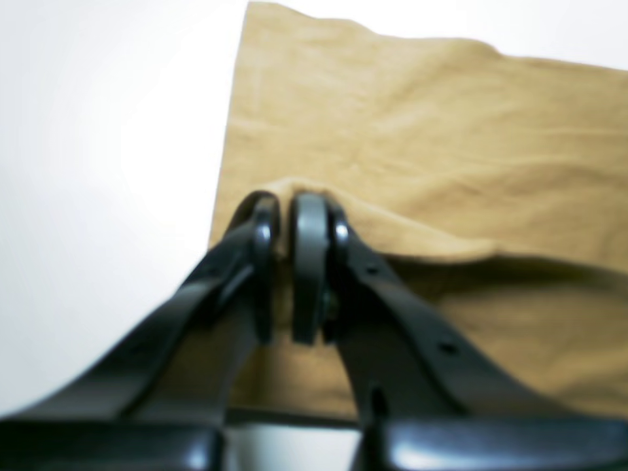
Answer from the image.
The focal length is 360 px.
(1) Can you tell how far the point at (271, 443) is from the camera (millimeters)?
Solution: 173 millimeters
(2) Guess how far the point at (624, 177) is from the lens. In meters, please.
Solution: 0.246 meters
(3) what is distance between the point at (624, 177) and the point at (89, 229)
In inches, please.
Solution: 13.5 inches
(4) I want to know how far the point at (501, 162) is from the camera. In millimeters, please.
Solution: 238 millimeters
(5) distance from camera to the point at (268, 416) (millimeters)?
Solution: 177 millimeters
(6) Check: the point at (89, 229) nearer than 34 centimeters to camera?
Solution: yes
